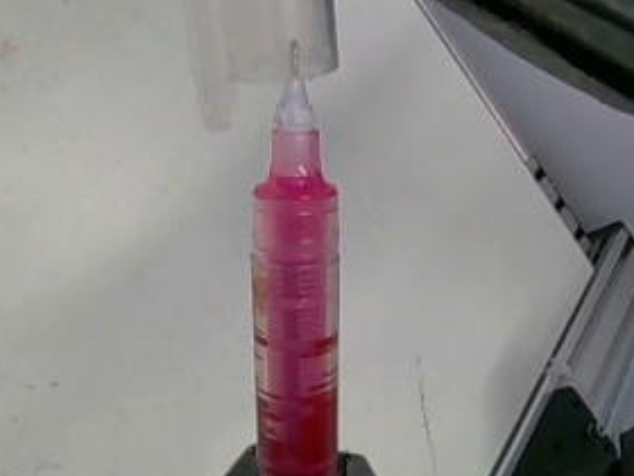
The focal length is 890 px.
Give me the range from the camera to pixel (617, 166). In inches, please. Answer: 27.7 inches
Need depth of pixel (164, 354) from the camera. In inches, please. Answer: 16.0 inches
is pixel (12, 338) behind pixel (551, 275) depth-wise Answer: no
Compared with pixel (304, 338), is pixel (82, 470) farther from the camera? Answer: yes
